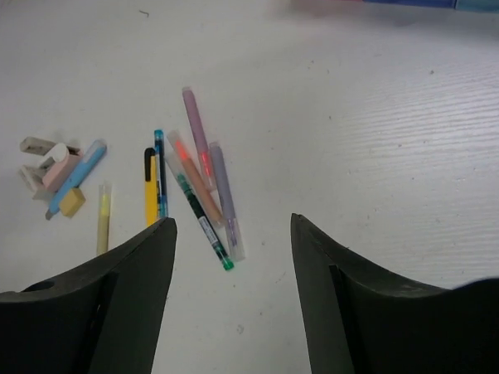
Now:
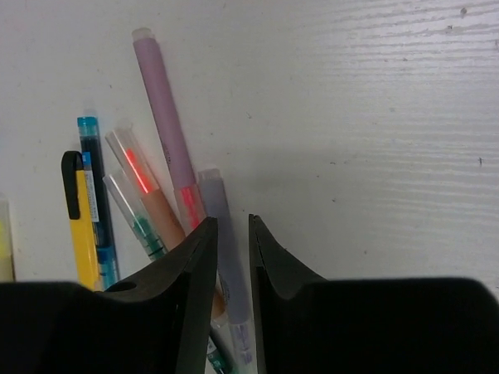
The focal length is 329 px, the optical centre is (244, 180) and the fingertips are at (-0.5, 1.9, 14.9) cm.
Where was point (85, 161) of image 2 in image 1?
[156, 150]
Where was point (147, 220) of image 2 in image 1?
[183, 174]
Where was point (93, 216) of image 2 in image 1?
[157, 178]
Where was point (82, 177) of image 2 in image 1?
[153, 159]
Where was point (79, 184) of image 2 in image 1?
[152, 162]
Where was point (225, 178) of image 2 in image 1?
[222, 147]
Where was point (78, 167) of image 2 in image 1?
[152, 155]
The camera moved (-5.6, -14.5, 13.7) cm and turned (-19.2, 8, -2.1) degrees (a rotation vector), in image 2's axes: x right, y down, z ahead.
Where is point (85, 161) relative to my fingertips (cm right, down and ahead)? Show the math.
In image 1: (156, 150)
Lens distortion: small
Without the rotation = (156, 150) rotated by (19.2, -8, 2.1) degrees = (96, 21)
Parallax in y = 21 - 161 = -140 px
Pixels from centre = 21 - 180 = -159 px
Depth = (focal length × move down - pixels from centre × move ahead) / parallax = (329 × (-14.5) - (-159) × 13.7) / (-140) = (-4770.5 - (-2178.3)) / (-140) = -2592.2 / (-140) = 18.5 cm
Right of the camera = (x - centre x) × depth / focal length = (85 - 244) × 18.5 / 329 = -8.9 cm
Down from the camera = (y - centre y) × depth / focal length = (161 - 180) × 18.5 / 329 = -1.1 cm
Offset = (right, down, depth) - fingertips = (-8.9, -1.1, 18.5) - (-0.5, 1.9, 14.9) = (-8.4, -3.0, 3.6) cm
If I closed now, would that point be between the fingertips? no
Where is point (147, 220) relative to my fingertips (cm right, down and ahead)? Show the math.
In image 1: (183, 174)
Lens distortion: small
Without the rotation = (183, 174) rotated by (19.2, -8, 2.1) degrees = (130, 52)
Parallax in y = 52 - 220 = -168 px
Pixels from centre = 52 - 180 = -128 px
Depth = (focal length × move down - pixels from centre × move ahead) / parallax = (329 × (-14.5) - (-128) × 13.7) / (-168) = (-4770.5 - (-1753.6)) / (-168) = -3016.9 / (-168) = 18.0 cm
Right of the camera = (x - centre x) × depth / focal length = (147 - 244) × 18.0 / 329 = -5.3 cm
Down from the camera = (y - centre y) × depth / focal length = (220 - 180) × 18.0 / 329 = 2.2 cm
Offset = (right, down, depth) - fingertips = (-5.3, 2.2, 18.0) - (-0.5, 1.9, 14.9) = (-4.8, 0.3, 3.1) cm
If I closed now, would that point be between the fingertips? no
